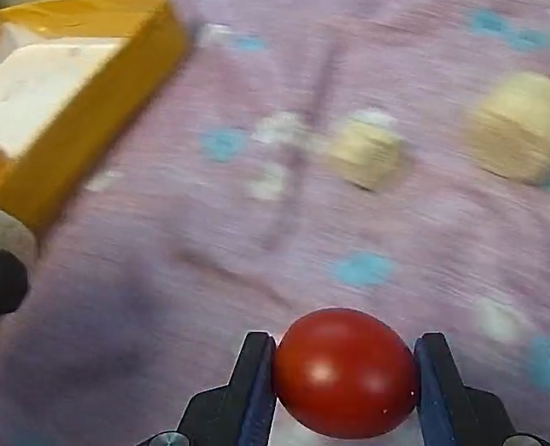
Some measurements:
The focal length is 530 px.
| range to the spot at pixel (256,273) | 200 mm. |
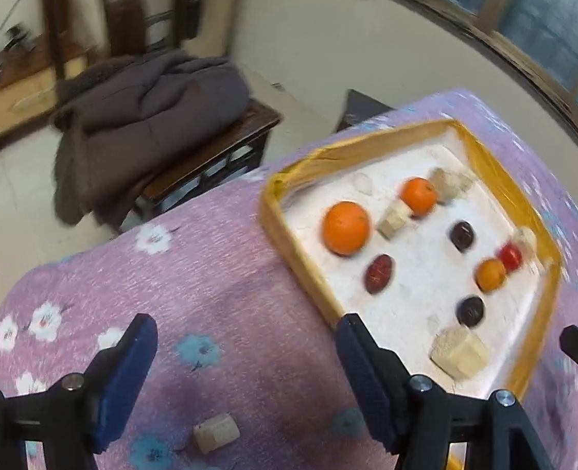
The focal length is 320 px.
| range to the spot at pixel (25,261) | 774 mm. |
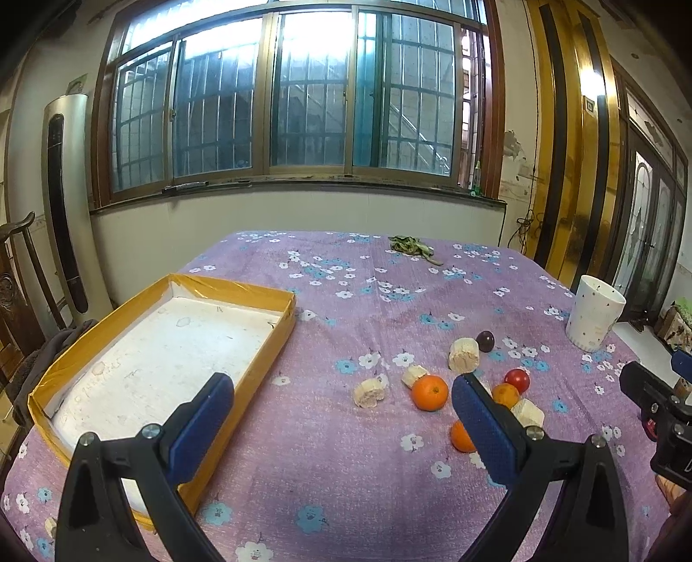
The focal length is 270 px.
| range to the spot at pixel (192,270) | 489 mm. |
